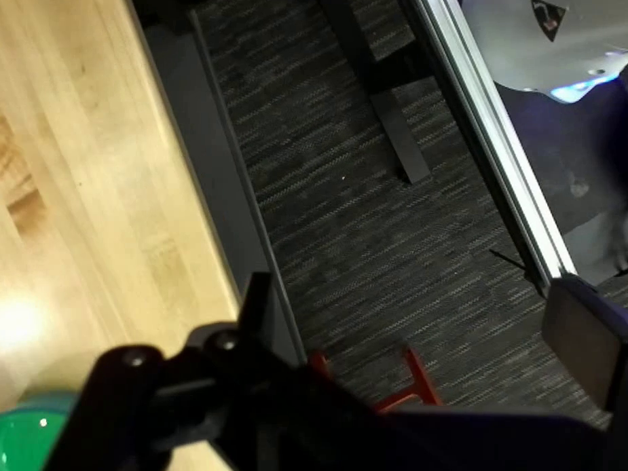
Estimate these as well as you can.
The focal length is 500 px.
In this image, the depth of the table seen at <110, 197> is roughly 0.37 m.
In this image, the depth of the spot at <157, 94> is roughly 0.37 m.
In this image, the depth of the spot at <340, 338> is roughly 1.44 m.
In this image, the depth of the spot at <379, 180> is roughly 1.37 m.
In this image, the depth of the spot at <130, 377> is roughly 0.10 m.
